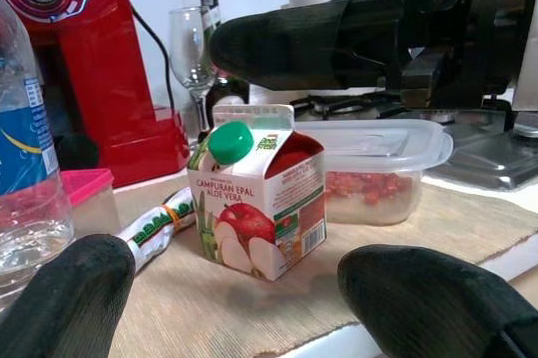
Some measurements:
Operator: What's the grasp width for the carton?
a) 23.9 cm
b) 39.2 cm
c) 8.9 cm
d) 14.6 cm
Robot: c
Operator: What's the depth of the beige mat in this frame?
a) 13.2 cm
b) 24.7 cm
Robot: b
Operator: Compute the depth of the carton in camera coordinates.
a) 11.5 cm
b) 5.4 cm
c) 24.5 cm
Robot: c
